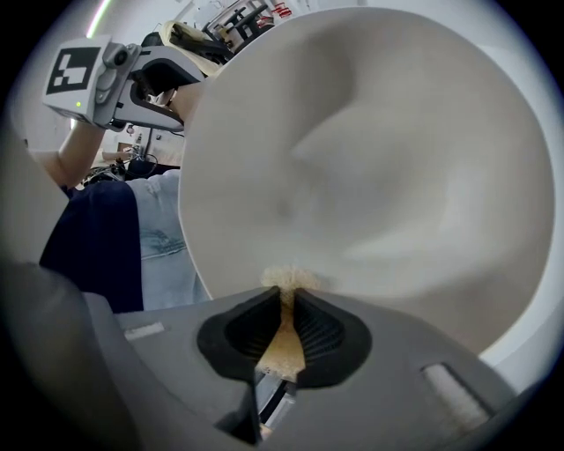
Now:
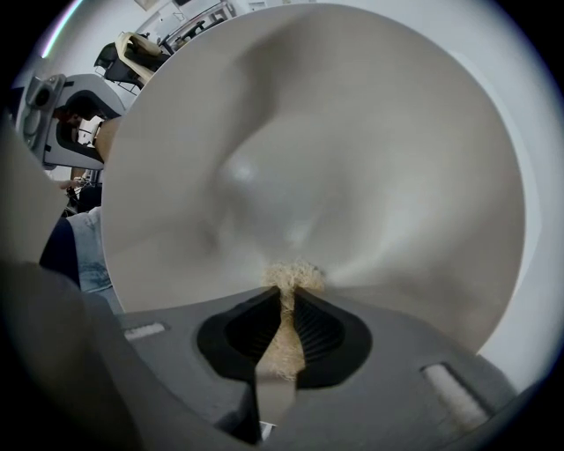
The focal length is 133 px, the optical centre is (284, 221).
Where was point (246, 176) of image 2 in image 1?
[321, 156]
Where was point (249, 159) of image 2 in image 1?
[326, 140]
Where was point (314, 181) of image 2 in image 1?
[384, 168]
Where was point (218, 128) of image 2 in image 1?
[297, 107]
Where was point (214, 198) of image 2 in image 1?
[288, 172]
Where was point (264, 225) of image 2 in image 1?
[335, 202]
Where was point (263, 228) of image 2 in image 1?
[333, 204]
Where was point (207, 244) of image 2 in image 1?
[275, 213]
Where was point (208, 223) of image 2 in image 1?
[279, 194]
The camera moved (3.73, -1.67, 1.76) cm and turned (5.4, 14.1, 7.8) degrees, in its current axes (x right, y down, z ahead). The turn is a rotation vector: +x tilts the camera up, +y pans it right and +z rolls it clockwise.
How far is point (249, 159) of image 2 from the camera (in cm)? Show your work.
Match in image 1: (326, 140)
Lens distortion: too large to triangulate
Depth by eye ≈ 13.3 cm
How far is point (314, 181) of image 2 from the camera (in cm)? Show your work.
Match in image 1: (384, 168)
Lens distortion: too large to triangulate
Depth by eye ≈ 12.6 cm
